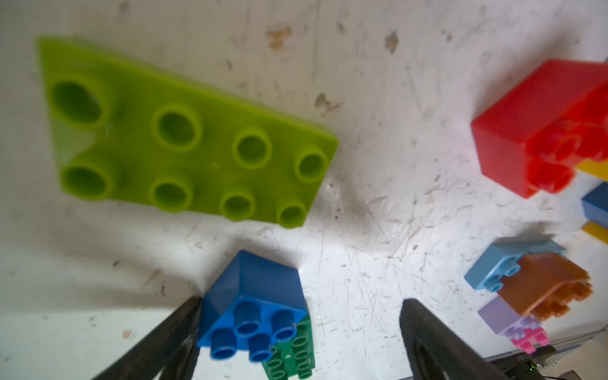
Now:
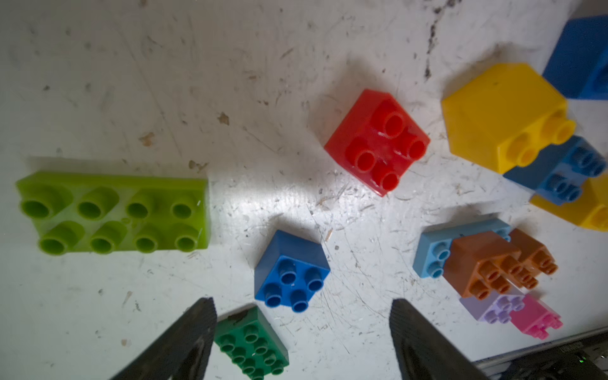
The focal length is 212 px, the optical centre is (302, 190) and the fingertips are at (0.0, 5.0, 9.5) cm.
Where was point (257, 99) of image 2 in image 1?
[443, 26]
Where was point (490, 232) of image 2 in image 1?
[552, 253]
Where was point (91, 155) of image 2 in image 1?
[181, 37]
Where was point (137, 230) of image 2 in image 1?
[234, 181]
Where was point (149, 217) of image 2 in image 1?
[262, 165]
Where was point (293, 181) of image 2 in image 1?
[419, 158]
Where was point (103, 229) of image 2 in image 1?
[183, 169]
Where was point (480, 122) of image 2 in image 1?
out of view
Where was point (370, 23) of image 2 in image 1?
out of view
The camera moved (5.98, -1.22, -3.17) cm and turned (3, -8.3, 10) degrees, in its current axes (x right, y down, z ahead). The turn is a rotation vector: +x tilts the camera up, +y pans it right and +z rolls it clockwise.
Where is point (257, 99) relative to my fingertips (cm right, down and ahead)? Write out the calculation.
Match in image 1: (443, 26)
Lens distortion: small
Corrected for the turn = (443, 26) rotated by (-3, 8.3, -10) degrees = (451, 2)
Shift in x = 451 - 257 = 194 px
Pixels from centre = 451 - 302 = 149 px
Depth = (focal length × move right - pixels from centre × move ahead) / shift = (212 × 5.98 - 149 × (-3.17)) / 194 = (1267.76 - (-472.33)) / 194 = 1740.09 / 194 = 9.0 cm
Right of the camera ≈ -1.9 cm
Down from the camera ≈ -3.6 cm
Offset = (right, down, depth) - fingertips = (-1.9, -3.6, 9.0) - (0.0, 5.0, 9.5) = (-1.9, -8.6, -0.5) cm
If I closed now, would that point be between the fingertips? no
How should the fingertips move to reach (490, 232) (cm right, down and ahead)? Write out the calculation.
Match in image 1: (552, 253)
Lens distortion: small
Corrected for the turn = (552, 253) rotated by (-3, 8.3, -10) degrees = (657, 222)
Shift in x = 657 - 490 = 167 px
Pixels from centre = 657 - 302 = 355 px
Depth = (focal length × move right - pixels from centre × move ahead) / shift = (212 × 5.98 - 355 × (-3.17)) / 167 = (1267.76 - (-1125.35)) / 167 = 2393.11 / 167 = 14.3 cm
Right of the camera ≈ 12.7 cm
Down from the camera ≈ 2.7 cm
Offset = (right, down, depth) - fingertips = (12.7, 2.7, 14.3) - (0.0, 5.0, 9.5) = (12.7, -2.3, 4.8) cm
If I closed now, would that point be between the fingertips? no
